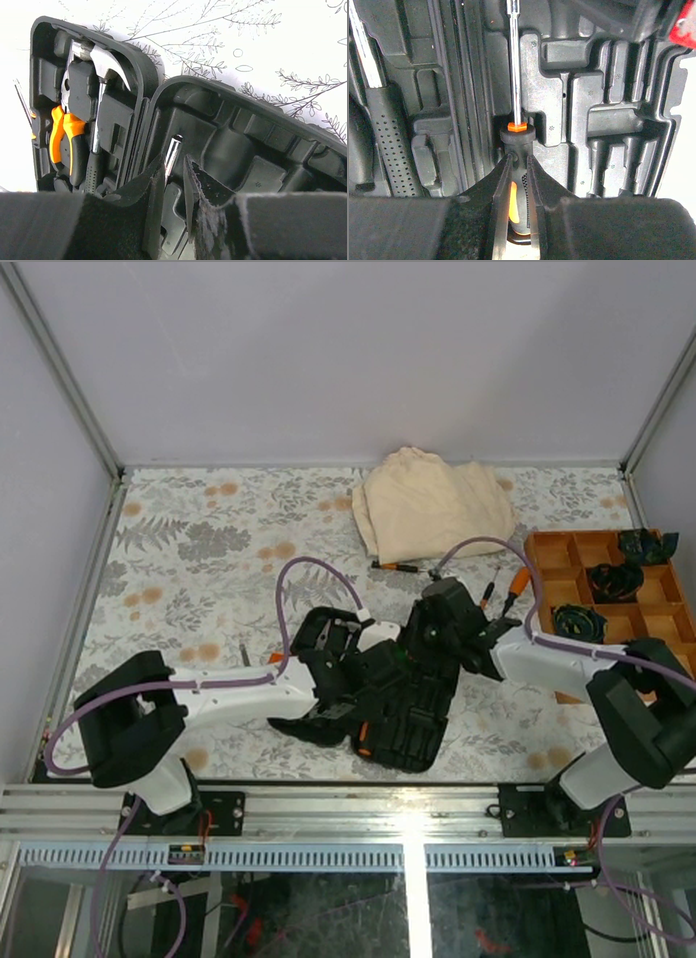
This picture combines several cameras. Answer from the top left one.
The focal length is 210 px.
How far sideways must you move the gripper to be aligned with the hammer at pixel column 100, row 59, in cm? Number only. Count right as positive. -5.9
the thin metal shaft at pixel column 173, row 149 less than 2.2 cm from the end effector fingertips yes
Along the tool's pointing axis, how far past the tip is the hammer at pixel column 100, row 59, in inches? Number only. 2.7
